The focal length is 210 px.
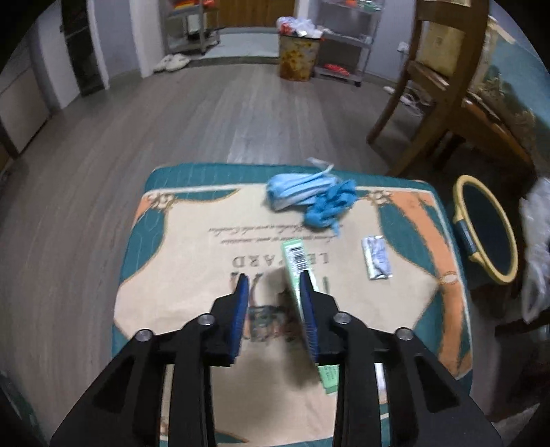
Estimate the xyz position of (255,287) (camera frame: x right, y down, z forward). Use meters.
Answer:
(-0.023, 0.066, 0.225)

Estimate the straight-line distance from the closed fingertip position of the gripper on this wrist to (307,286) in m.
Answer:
0.032

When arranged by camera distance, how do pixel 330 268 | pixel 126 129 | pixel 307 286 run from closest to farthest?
1. pixel 307 286
2. pixel 330 268
3. pixel 126 129

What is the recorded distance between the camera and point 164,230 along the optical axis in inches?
9.62

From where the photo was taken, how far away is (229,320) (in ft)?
0.258

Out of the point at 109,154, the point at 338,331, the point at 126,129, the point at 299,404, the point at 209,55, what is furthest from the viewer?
the point at 209,55

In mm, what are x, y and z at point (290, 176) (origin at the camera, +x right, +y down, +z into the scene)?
(19, -65, 269)

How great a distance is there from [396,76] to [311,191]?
63.38 inches

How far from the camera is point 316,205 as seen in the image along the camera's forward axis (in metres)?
0.256

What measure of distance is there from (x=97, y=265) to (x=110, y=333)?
0.192 m

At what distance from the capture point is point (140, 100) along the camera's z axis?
2.809ft

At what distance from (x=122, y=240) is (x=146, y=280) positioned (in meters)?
0.373

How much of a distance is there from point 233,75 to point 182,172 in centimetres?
109.1

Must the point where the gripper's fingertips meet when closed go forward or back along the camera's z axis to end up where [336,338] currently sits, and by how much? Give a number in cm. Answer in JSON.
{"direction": "back", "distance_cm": 6.1}

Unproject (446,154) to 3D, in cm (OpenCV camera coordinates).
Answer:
(75.0, -32.0, 66.1)

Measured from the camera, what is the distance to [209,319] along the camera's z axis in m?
0.076

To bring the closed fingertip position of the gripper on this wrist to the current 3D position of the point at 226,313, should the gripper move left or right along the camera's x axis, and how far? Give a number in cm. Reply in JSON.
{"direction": "left", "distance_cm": 2.1}

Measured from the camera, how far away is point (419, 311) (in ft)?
0.714

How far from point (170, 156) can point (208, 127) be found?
0.193m

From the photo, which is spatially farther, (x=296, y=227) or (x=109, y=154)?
(x=109, y=154)

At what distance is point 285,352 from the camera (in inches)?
7.55

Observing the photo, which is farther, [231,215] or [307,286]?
[231,215]

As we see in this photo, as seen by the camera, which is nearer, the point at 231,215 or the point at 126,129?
the point at 231,215

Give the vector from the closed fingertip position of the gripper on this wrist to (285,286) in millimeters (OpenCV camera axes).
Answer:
(11, 31, 98)

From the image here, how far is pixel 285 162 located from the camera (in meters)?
0.644

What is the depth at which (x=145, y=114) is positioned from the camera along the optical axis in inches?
30.44

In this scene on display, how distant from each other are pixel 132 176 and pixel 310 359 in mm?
720
